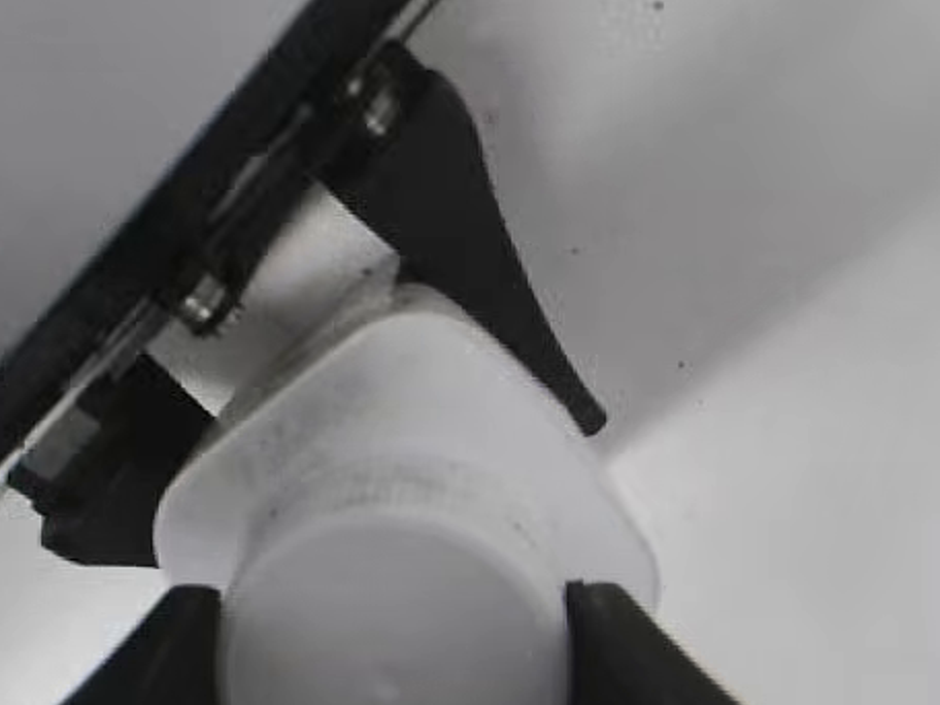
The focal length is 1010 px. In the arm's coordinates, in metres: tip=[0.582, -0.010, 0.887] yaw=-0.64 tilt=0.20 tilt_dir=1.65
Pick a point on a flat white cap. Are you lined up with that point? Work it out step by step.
Flat white cap: pixel (390, 695)
Going straight down, the gripper lands at: (395, 661)
Error right in the picture ≈ 0.001 m
Error up in the picture ≈ 0.004 m
Picture right, in the arm's axes = (cos(yaw), sin(yaw)) = (cos(-0.64), sin(-0.64)) = (0.802, -0.597)
Picture up, in the arm's axes = (-sin(yaw), cos(yaw)) = (0.597, 0.802)
Move = error right × picture right + error up × picture up = 0.001 × (0.802, -0.597) + 0.004 × (0.597, 0.802) = (0.003, 0.003) m
Goal = tip + move = (0.582, -0.010) + (0.003, 0.003) = (0.585, -0.007) m
Length of the move = √(0.003² + 0.003²) = 0.004 m
Lined up (within 0.02 m)? 0.004 < 0.02, so yes
